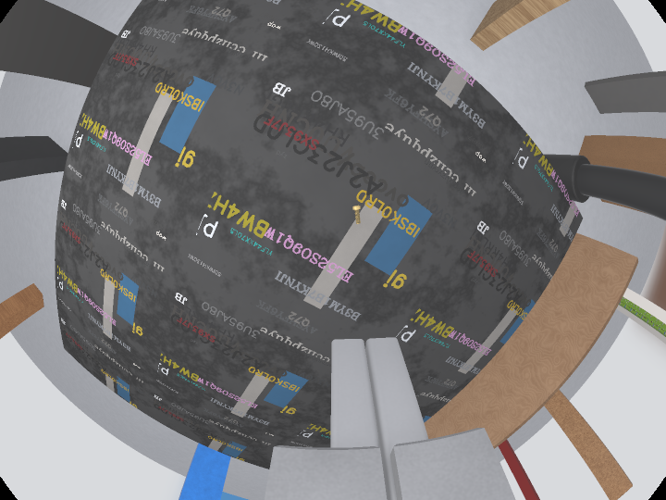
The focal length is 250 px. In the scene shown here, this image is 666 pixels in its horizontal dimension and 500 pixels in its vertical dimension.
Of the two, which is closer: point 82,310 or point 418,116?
point 418,116

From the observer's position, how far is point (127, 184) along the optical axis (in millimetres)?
284

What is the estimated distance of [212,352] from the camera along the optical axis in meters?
0.374

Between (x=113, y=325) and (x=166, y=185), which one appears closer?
(x=166, y=185)

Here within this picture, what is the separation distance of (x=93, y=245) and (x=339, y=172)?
451mm

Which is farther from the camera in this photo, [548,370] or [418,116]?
[548,370]

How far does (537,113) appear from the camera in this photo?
1.008m

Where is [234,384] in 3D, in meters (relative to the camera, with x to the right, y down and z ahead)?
(-0.185, 0.252, 0.398)

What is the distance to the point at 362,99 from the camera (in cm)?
27.0

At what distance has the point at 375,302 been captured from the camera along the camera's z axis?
35.3cm

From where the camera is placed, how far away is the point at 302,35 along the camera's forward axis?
239 mm

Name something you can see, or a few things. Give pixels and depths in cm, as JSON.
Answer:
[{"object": "bolt", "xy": [357, 214], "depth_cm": 30.7}]

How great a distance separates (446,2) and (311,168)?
1.549 metres

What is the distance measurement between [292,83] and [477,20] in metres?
1.547

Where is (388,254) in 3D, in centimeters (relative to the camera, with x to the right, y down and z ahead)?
(7.5, 0.6, 33.1)

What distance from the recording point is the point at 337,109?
0.898ft

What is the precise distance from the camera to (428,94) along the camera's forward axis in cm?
26.9

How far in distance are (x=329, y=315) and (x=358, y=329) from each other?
0.167 feet
